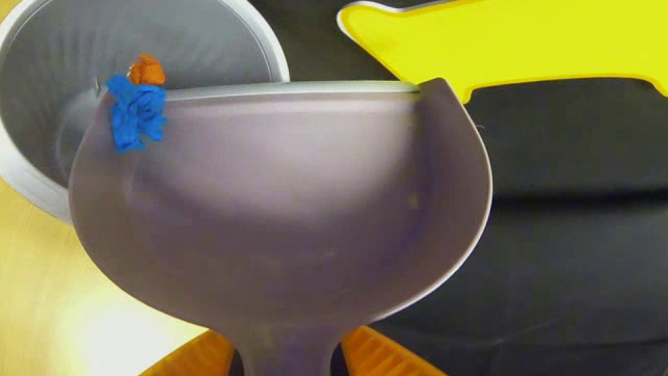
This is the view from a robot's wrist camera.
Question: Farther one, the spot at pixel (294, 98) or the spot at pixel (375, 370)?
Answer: the spot at pixel (294, 98)

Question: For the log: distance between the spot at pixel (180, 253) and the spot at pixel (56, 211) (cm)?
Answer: around 7.1 cm

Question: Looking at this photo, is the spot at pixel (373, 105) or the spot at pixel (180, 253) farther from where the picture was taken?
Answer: the spot at pixel (373, 105)

